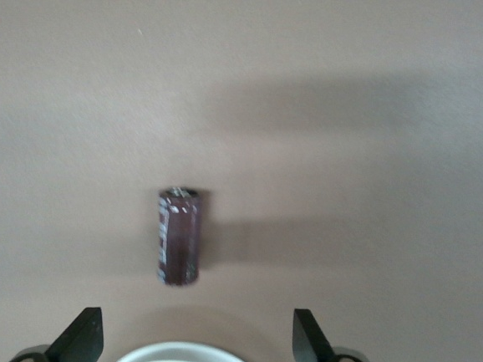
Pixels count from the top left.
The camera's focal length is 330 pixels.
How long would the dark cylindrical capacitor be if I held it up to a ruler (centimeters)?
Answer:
6.6 centimeters
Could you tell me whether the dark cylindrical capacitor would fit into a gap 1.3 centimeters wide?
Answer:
no
